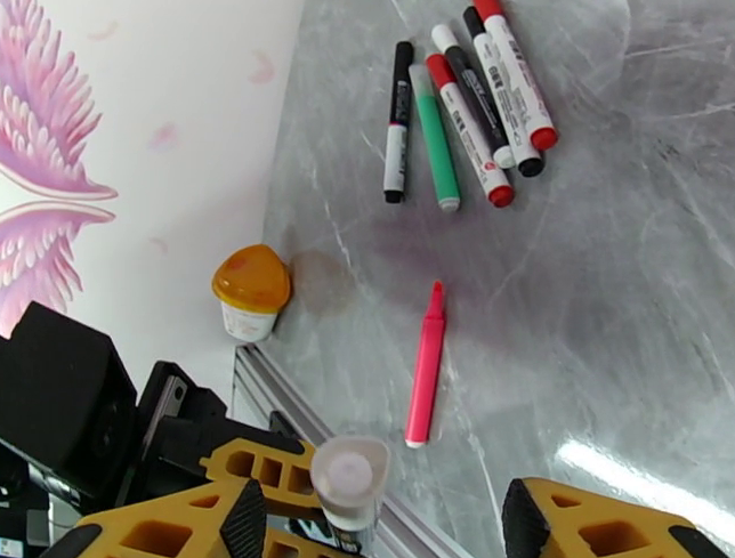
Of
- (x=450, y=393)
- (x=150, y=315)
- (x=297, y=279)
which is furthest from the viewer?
(x=150, y=315)

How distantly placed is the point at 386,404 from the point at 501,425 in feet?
0.43

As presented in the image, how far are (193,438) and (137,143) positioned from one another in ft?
2.04

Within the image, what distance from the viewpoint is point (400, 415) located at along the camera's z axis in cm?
38.2

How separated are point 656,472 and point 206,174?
2.307 ft

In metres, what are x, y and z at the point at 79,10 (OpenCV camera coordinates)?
(-0.452, -0.408, 0.549)

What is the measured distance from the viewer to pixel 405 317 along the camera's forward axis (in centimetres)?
38.3

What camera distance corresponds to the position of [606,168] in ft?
0.75

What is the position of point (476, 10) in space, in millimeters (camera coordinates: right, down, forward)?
(77, -192, 302)

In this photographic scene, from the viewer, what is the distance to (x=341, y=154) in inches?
19.61

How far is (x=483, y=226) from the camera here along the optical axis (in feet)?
1.02

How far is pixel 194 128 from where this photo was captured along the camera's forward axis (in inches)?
27.02

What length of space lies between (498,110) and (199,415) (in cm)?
24.6

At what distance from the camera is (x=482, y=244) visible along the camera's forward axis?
12.24 inches

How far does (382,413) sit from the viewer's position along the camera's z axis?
1.320ft

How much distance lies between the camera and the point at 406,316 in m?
0.38

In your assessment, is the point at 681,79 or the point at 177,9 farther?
the point at 177,9

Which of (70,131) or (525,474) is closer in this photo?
(525,474)

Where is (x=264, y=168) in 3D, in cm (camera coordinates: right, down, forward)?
(-16.6, -17.6, 75.1)

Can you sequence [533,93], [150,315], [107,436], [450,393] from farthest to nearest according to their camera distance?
[150,315], [450,393], [533,93], [107,436]

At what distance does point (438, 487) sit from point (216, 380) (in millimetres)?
566

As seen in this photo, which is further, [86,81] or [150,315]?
[150,315]

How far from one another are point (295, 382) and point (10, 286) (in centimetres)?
49.5
